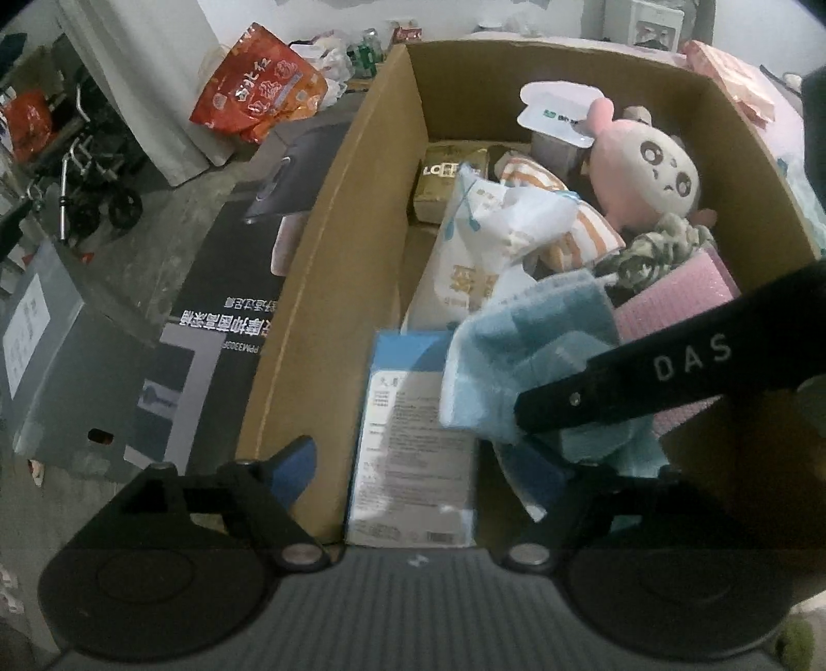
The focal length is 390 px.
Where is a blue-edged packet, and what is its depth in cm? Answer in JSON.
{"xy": [413, 443], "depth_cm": 22.3}
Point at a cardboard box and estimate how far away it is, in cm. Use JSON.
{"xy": [330, 288], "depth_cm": 18.9}
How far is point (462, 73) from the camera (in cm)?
27.2
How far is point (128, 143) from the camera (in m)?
1.186
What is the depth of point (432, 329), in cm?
25.6
